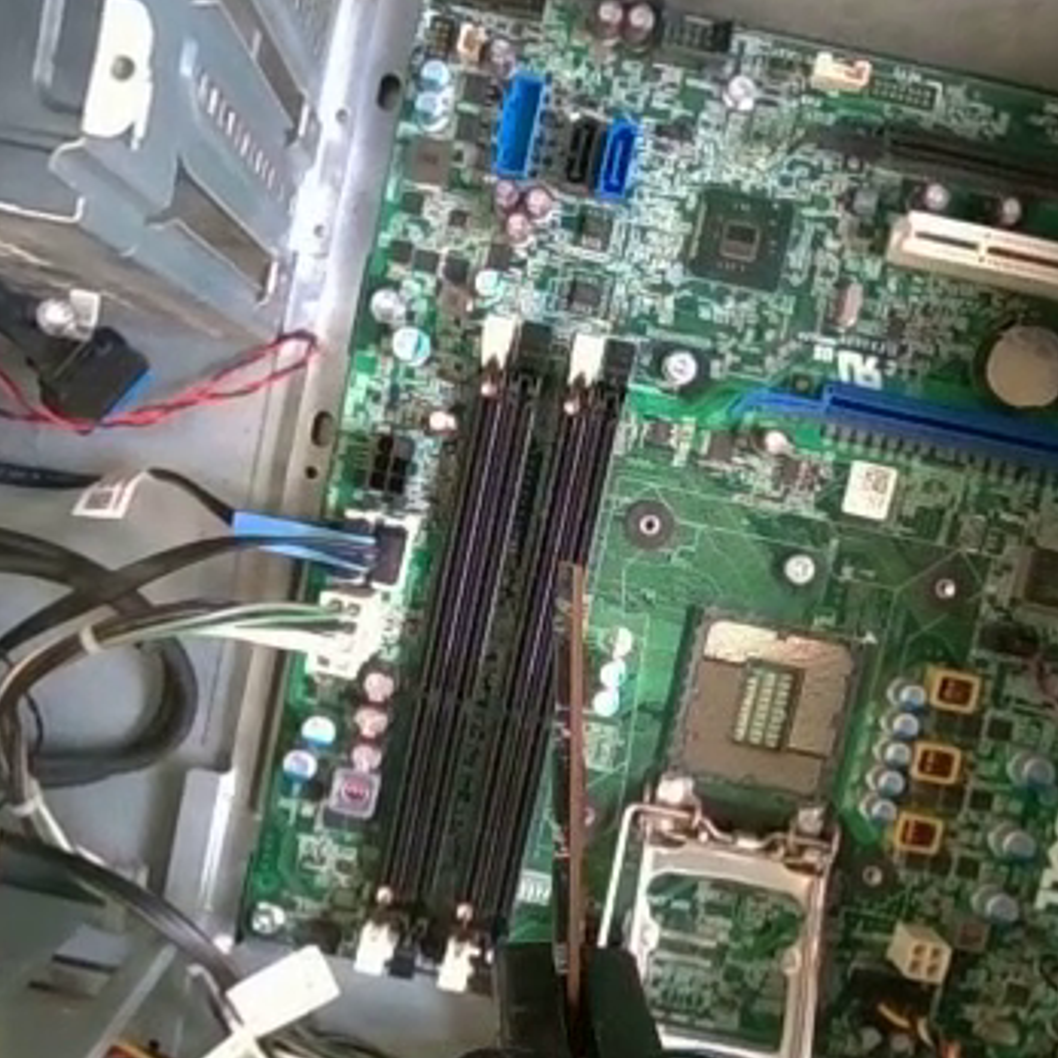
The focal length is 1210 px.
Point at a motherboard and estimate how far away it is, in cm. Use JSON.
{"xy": [922, 394], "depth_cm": 29.3}
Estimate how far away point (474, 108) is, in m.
0.29
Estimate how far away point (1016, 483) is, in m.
0.30
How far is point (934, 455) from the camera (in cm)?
29.5
